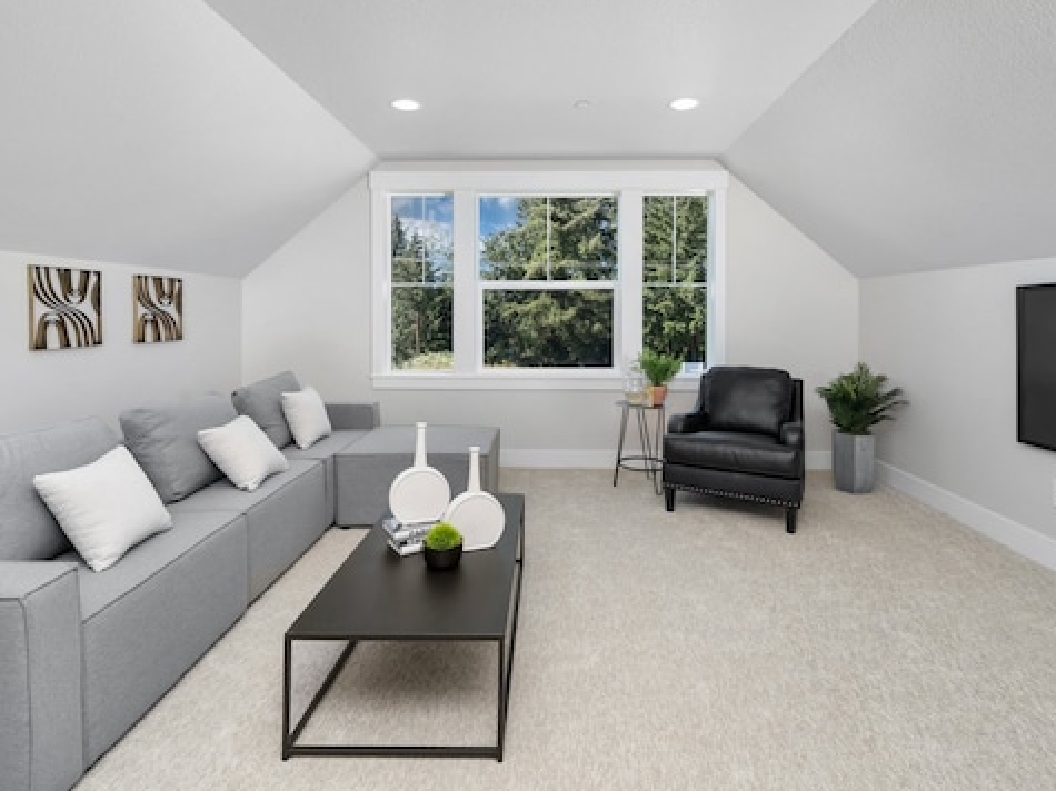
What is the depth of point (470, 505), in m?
2.266
